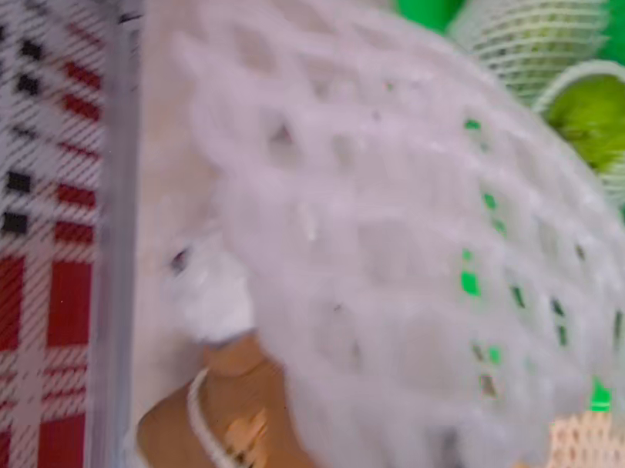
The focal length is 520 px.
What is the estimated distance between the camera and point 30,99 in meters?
0.495

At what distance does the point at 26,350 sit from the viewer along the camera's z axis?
1.561 feet

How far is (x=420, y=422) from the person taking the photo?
72 mm

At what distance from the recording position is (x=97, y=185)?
54.8 centimetres

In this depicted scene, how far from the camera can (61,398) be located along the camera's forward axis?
49.8 cm

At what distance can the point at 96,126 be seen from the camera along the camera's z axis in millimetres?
553

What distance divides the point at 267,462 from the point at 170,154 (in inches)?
9.94

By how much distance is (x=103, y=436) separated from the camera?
1.645 ft

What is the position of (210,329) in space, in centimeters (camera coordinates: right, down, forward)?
(-5.0, 4.6, 31.7)

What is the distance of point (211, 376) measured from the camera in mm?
323

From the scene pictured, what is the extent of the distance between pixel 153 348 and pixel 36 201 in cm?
16.0

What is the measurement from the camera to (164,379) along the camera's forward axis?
43.0 centimetres

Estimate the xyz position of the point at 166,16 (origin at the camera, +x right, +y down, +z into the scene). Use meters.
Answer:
(-0.125, -0.184, 0.487)

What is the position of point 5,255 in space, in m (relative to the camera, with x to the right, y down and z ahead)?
(-0.221, 0.008, 0.468)

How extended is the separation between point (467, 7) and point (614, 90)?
9.8 cm
